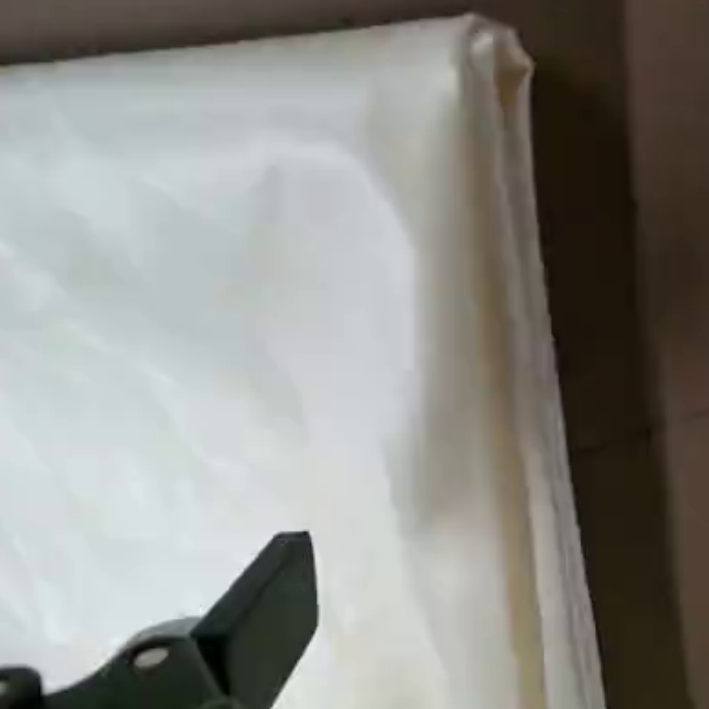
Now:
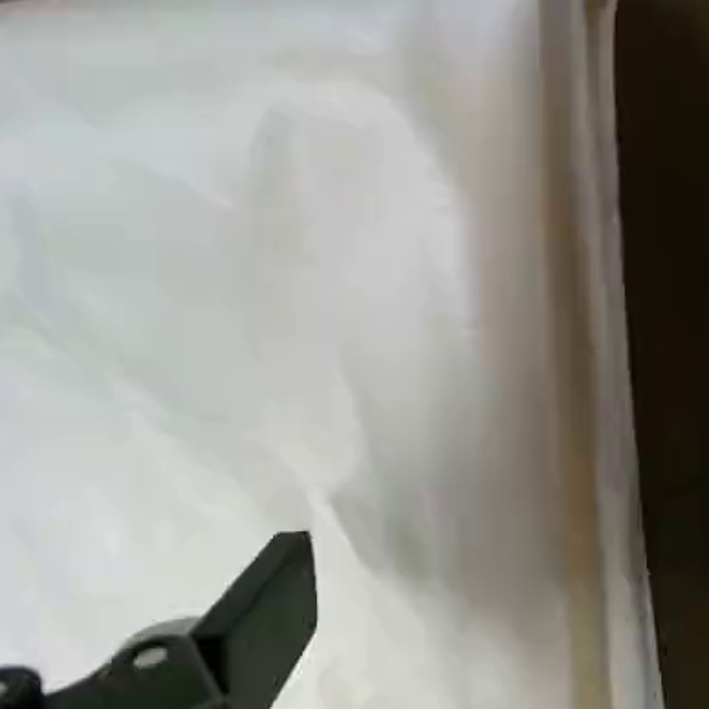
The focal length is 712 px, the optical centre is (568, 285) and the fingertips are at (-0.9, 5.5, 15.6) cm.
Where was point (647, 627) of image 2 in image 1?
[573, 556]
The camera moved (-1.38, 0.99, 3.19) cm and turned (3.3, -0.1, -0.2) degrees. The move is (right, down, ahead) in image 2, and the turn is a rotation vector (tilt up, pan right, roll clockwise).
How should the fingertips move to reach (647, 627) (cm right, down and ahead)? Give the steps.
Same point in image 1: (573, 556)
Lens distortion: small
Without the rotation = (573, 556) rotated by (-3.3, 0.1, 0.2) degrees = (573, 604)
Shift in x = 573 - 647 = -74 px
Pixels from centre = 573 - 568 = 5 px
Depth = (focal length * move right - pixels from centre * move ahead) / shift = (712 * (-1.38) - 5 * 3.19) / (-74) = (-982.56 - 15.95) / (-74) = -998.51 / (-74) = 13.5 cm
Right of the camera = (x - centre x) * depth / focal length = (647 - 568) * 13.5 / 712 = 1.5 cm
Down from the camera = (y - centre y) * depth / focal length = (627 - 285) * 13.5 / 712 = 6.5 cm
Offset = (right, down, depth) - fingertips = (1.5, 6.5, 13.5) - (-0.9, 5.5, 15.6) = (2.4, 1.0, -2.1) cm
Is that point where the fingertips would close? maybe
